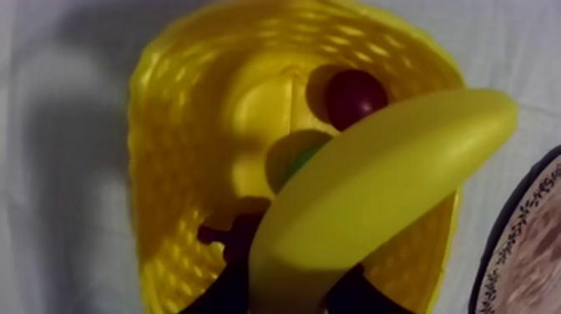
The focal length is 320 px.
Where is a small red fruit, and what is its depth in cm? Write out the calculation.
Position in the image: (355, 95)
Edge pixels: (325, 109), (377, 80)
Size in pixels = sqrt((377 - 325)^2 + (109 - 80)^2) = 60 px
Physical size ≈ 4.3 cm
Depth = focal length * physical size / size in pixels = 320 * 4.3 / 60 = 22.9 cm
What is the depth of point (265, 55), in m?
0.217
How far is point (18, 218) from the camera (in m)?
0.264
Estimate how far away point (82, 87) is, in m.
0.236
